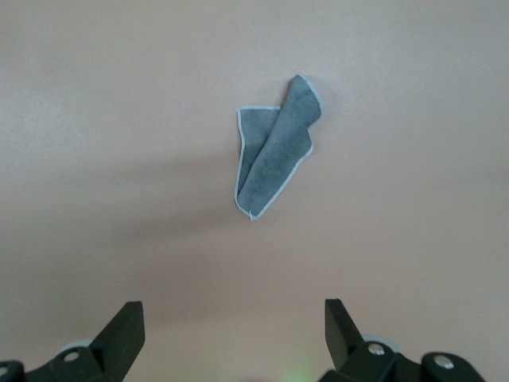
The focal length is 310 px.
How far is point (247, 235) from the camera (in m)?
0.594
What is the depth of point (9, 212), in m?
0.580
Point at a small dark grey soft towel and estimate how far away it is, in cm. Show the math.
Location: (276, 141)
Edges: (241, 146), (311, 148)
Size in pixels = √((311 − 241)² + (148 − 146)²) = 70 px
Actual size ≈ 12.4 cm
Depth = focal length × actual size / size in pixels = 310 × 12.4 / 70 = 54.9 cm
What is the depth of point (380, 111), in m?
0.540
